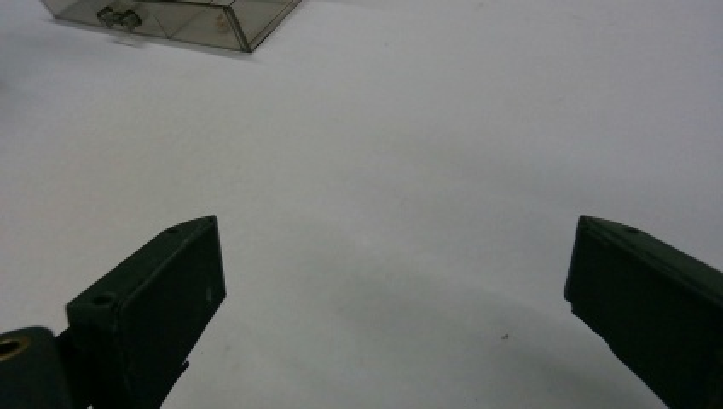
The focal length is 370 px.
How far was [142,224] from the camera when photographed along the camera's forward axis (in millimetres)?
168

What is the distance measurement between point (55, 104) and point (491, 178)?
0.275m

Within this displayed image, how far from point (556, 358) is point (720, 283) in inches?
2.35

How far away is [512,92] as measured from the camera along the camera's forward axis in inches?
7.23

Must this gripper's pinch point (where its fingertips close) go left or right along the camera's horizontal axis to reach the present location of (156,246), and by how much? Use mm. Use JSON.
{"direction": "left", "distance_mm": 50}

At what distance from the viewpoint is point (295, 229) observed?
0.154 m

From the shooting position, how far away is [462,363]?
0.375 ft

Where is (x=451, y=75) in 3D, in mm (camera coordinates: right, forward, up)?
(48, 198, 69)

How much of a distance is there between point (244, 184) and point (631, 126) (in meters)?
0.174

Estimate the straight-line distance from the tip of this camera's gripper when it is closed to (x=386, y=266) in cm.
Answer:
3.0

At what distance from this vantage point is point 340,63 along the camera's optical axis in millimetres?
220

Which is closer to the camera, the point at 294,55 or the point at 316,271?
the point at 316,271

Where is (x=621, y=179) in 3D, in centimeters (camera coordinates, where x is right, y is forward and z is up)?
(10.3, 14.5, 1.0)

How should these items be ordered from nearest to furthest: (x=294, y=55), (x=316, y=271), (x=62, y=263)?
(x=316, y=271) → (x=62, y=263) → (x=294, y=55)

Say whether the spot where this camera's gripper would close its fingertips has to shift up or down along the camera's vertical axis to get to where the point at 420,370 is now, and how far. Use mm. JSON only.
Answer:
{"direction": "down", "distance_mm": 45}

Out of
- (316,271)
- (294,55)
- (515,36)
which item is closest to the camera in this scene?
(316,271)

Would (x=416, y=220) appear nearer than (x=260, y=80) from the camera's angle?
Yes

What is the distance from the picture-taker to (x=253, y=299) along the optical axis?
5.42 inches

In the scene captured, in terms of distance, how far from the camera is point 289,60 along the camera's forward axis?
9.05 inches

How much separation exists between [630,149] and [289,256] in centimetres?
14.7

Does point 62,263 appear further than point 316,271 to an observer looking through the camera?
Yes

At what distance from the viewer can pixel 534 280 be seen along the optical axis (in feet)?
0.415

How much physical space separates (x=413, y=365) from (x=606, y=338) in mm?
56

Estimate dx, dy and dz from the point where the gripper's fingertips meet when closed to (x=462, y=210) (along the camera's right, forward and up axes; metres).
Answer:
(0.032, 0.035, 0.004)

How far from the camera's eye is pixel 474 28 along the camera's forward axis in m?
0.222

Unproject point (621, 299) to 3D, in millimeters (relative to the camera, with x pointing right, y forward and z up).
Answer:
(53, 75, -20)

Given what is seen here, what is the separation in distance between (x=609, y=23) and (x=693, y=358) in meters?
0.209
